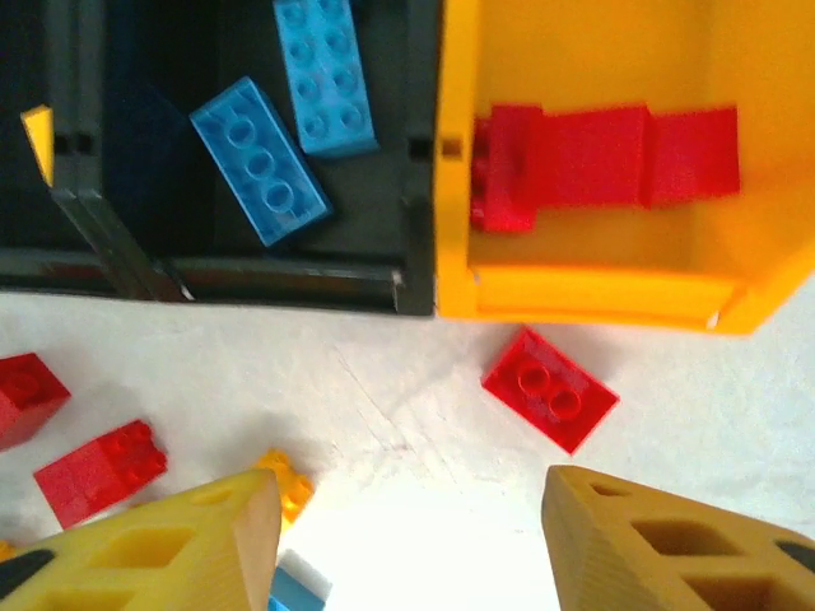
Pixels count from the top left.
how much further forward from the gripper tips to the orange-yellow bin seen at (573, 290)
[inches] Roughly is fine.
about 4 inches
How much reach is still needed along the approach axis to get level with the red brick in inches? Roughly is fine.
about 4 inches
Is the orange-yellow bin left or right of the robot hand?
right
